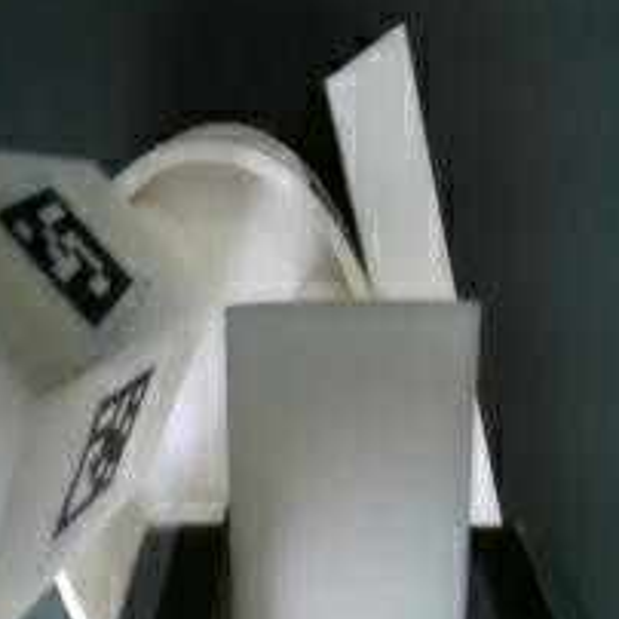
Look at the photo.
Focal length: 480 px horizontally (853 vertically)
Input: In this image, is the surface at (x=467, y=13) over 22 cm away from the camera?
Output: No
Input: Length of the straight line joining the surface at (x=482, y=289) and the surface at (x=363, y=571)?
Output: In the real scene, the surface at (x=482, y=289) and the surface at (x=363, y=571) are separated by 10 cm, point to point.
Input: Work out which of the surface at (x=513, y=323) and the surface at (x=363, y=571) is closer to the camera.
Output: Of the two, the surface at (x=513, y=323) and the surface at (x=363, y=571), the one nearest the camera is the surface at (x=363, y=571).
